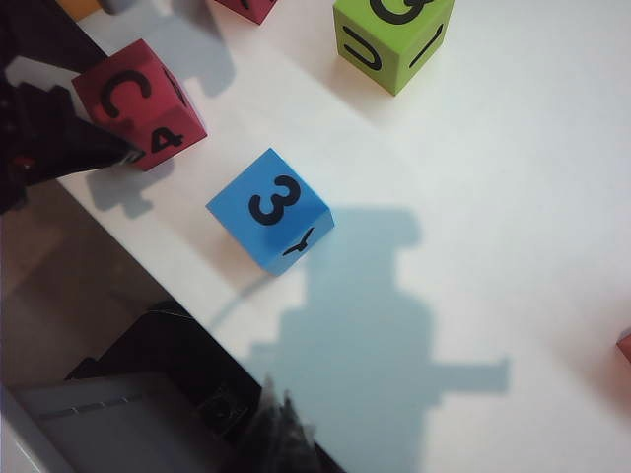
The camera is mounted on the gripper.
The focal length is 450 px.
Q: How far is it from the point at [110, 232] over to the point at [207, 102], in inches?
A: Around 4.4 inches
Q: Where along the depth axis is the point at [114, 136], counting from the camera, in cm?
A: Around 24.6 centimetres
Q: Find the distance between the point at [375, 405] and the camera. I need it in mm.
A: Around 276 millimetres
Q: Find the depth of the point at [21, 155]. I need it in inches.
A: Around 7.3 inches
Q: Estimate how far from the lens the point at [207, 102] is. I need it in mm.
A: Around 316 millimetres
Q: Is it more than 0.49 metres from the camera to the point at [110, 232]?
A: No
